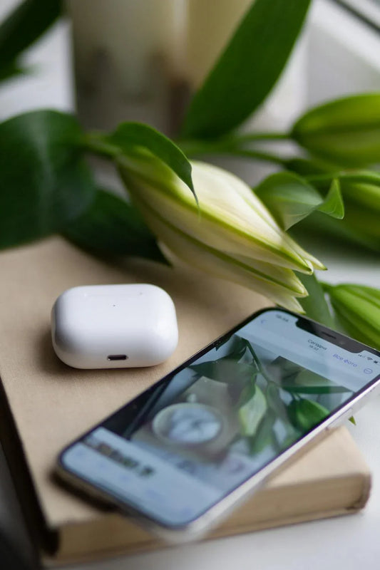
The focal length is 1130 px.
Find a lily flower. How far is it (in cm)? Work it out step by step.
Location: (218, 227)
Edge pixels: (118, 160), (306, 291)
Apparent size = √((306 − 118)² + (291 − 160)²) = 229 px
Real size ≈ 11.6 cm
Depth = focal length × real size ÷ apparent size = 1130 × 11.6 ÷ 229 = 57.2 cm
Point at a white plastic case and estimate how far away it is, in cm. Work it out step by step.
Location: (114, 326)
Edge pixels: (51, 328), (177, 325)
Apparent size = √((177 − 51)² + (328 − 325)²) = 126 px
Real size ≈ 5.8 cm
Depth = focal length × real size ÷ apparent size = 1130 × 5.8 ÷ 126 = 52.0 cm
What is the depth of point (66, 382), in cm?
52.3
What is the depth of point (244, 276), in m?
0.570
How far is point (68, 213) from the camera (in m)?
0.650
